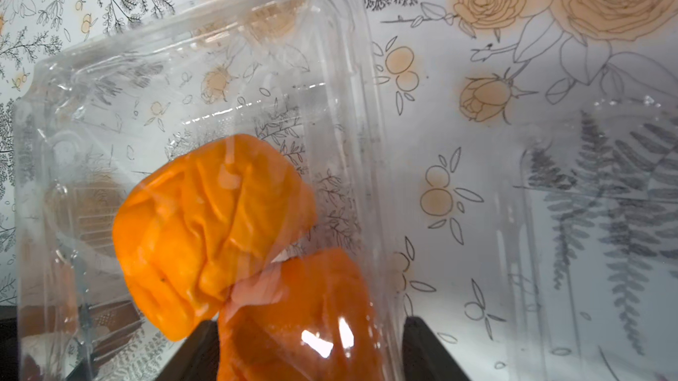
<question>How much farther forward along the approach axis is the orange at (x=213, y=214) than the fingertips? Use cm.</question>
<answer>3.4 centimetres</answer>
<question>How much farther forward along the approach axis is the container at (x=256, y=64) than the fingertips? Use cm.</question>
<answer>12.4 centimetres</answer>
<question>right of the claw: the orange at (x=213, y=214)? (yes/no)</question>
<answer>no</answer>
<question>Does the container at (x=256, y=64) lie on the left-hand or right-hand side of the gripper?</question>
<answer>left</answer>
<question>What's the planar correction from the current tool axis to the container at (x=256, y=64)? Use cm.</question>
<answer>left by 2.9 centimetres and up by 4.4 centimetres</answer>
